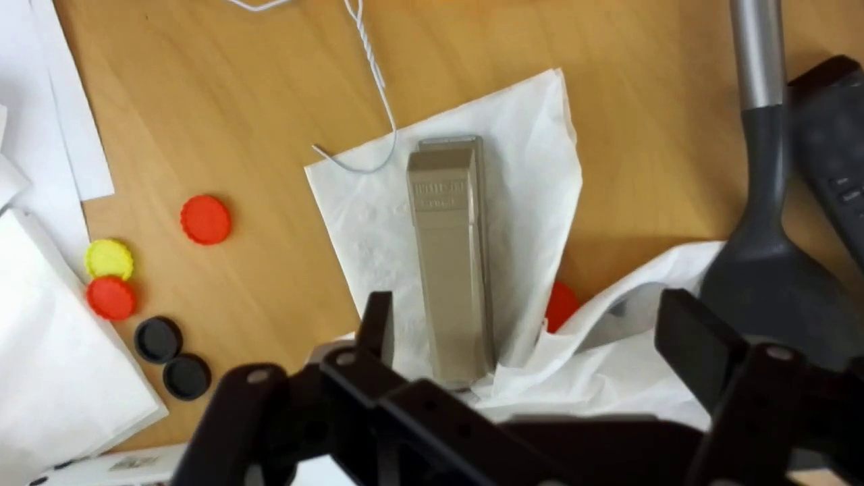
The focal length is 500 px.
Question: Quick check: the red plastic cap wider than 1.7 centimeters?
A. No
B. Yes
Answer: B. Yes

Question: I need to know which is nearer the camera, the red plastic cap or the black spatula.
A. the black spatula
B. the red plastic cap
Answer: A. the black spatula

Question: Estimate how far from the lens the white paper napkin is.
A. 27.5 centimeters
B. 12.6 centimeters
Answer: A. 27.5 centimeters

